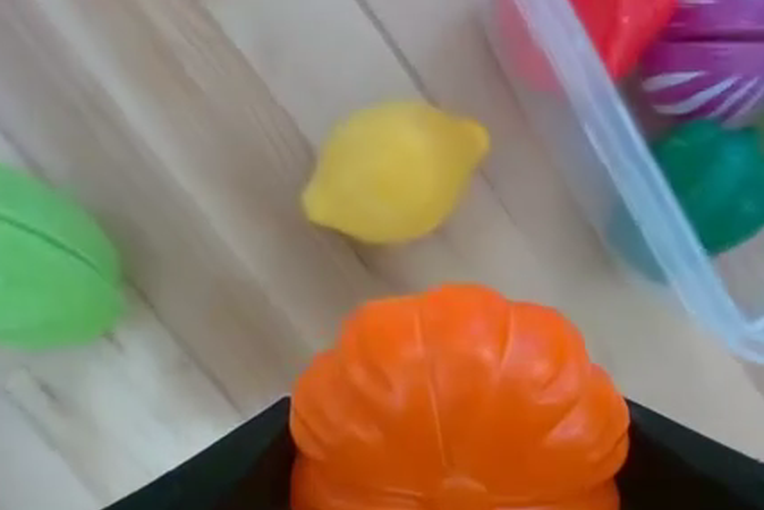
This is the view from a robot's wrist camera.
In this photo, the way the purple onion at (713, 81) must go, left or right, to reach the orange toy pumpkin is left.
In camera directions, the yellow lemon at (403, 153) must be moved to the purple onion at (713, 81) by 4 inches right, 1 inch up and 1 inch forward.
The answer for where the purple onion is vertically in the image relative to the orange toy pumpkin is up.
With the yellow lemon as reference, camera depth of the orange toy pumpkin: closer.
